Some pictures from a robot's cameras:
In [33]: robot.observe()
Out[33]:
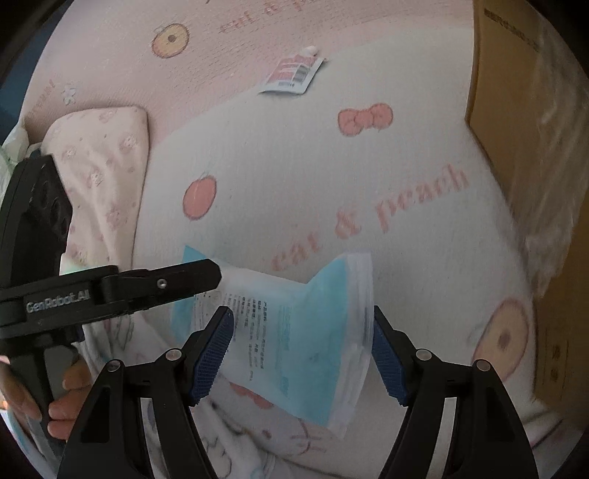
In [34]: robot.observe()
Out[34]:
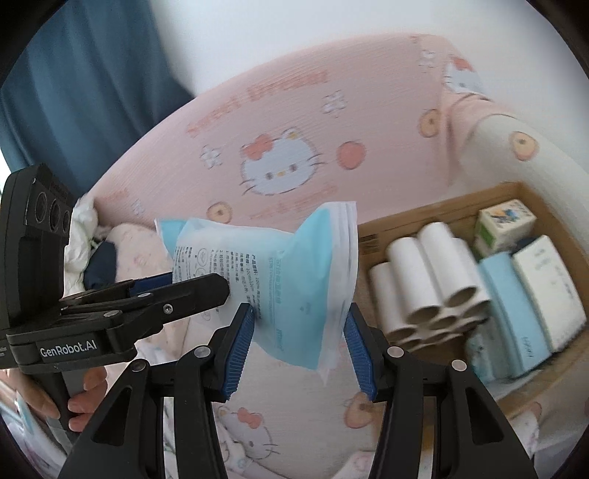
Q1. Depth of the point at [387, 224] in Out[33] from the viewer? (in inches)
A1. 6.2 inches

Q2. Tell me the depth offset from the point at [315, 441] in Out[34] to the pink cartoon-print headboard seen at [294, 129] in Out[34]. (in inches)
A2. 4.7 inches

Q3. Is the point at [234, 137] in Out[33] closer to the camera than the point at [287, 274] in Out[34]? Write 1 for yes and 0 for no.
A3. 0

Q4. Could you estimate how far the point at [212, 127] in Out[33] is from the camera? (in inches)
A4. 9.8 inches

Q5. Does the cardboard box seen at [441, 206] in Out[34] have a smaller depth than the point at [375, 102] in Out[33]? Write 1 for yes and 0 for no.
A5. 0

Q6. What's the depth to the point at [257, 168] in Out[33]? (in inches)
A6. 8.2 inches

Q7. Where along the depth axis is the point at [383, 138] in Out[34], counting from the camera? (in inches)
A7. 15.6 inches

